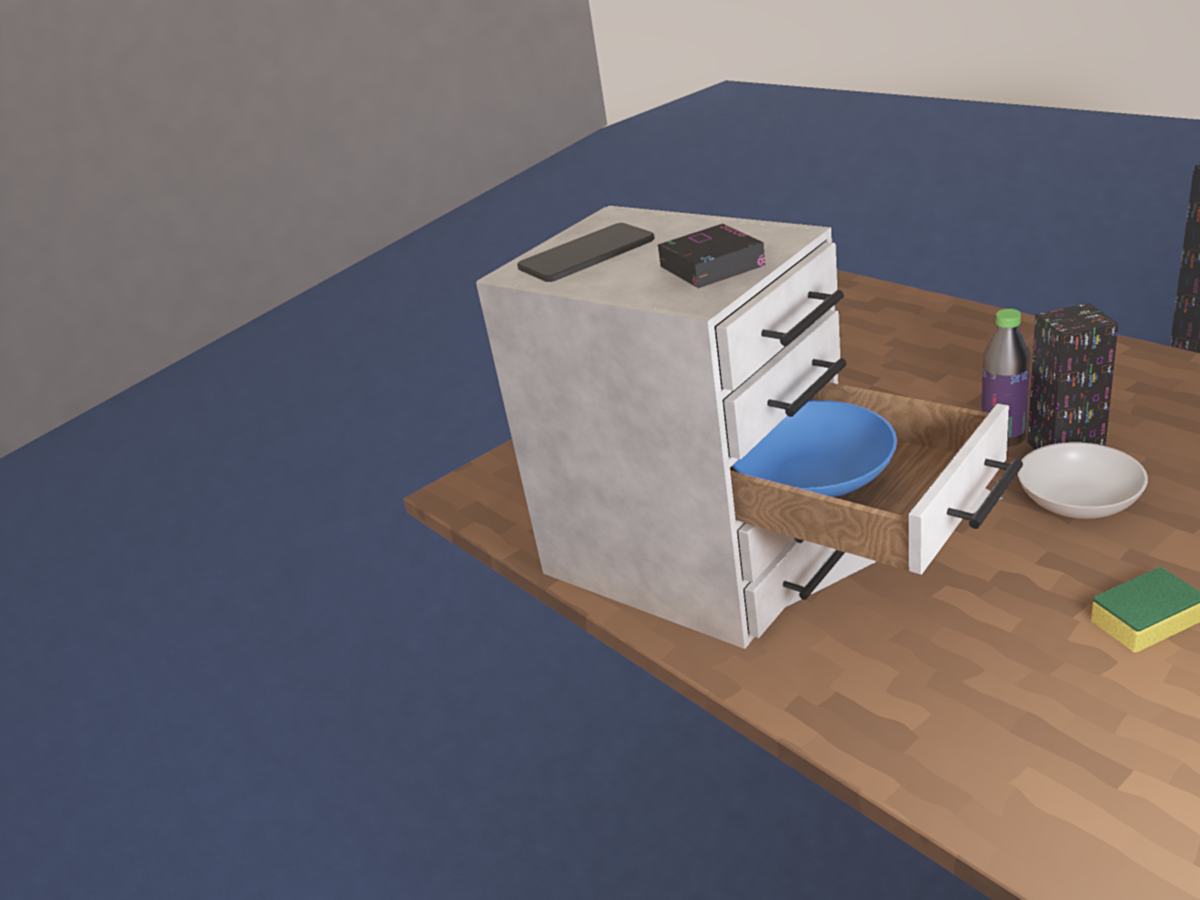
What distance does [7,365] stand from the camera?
3885mm

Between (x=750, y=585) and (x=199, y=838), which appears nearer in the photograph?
(x=750, y=585)

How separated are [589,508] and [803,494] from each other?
297 millimetres

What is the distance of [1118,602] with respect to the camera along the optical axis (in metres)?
1.136

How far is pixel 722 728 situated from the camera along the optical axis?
88.65 inches

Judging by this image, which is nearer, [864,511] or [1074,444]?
[864,511]

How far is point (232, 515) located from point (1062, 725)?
109.22 inches

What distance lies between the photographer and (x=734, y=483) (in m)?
1.113

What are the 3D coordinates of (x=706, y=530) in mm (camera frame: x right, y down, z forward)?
(116, 87, 1154)

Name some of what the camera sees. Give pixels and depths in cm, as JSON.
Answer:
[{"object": "box", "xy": [1071, 376], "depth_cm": 135.2}, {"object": "phone", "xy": [585, 252], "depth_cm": 119.0}]

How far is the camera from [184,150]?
431.4cm

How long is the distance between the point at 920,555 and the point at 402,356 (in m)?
3.348

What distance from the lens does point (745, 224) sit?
1210 millimetres

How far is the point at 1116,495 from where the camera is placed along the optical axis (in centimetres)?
133.7

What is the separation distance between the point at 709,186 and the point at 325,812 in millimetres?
3899

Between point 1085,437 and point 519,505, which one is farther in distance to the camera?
point 519,505

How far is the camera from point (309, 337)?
14.614ft

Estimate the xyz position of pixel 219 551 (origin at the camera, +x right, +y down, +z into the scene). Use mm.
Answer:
(-1127, 301, 3149)
